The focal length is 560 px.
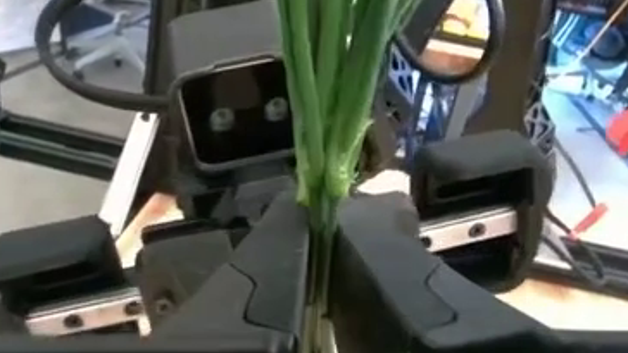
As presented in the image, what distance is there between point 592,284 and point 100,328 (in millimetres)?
552

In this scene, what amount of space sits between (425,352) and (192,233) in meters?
0.131

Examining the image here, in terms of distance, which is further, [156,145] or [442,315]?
[156,145]

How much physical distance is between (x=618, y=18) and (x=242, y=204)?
404.5cm

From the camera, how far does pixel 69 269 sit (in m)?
0.172

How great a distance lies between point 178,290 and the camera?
0.163 m

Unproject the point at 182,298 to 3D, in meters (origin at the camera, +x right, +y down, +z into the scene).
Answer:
(-0.038, 0.035, 0.163)

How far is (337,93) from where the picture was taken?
0.089 meters

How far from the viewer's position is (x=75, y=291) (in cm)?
17.7

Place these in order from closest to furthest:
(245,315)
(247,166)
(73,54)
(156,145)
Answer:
(245,315)
(247,166)
(156,145)
(73,54)

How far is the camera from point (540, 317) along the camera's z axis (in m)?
0.548

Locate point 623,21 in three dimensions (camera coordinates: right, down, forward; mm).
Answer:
(1960, -989, 3589)

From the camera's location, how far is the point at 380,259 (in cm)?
7.8

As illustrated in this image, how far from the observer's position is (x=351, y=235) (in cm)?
8.6

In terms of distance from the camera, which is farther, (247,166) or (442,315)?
(247,166)

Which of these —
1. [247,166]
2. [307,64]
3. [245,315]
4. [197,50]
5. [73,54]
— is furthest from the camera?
[73,54]

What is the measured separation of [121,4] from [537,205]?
3338mm

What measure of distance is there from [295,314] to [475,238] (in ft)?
0.480

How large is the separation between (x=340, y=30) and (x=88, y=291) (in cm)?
13.4

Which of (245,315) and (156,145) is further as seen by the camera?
(156,145)

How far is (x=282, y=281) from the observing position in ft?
0.231

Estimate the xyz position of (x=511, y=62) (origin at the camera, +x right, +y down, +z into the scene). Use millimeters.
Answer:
(168, -98, 483)

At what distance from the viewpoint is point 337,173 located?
0.094 meters
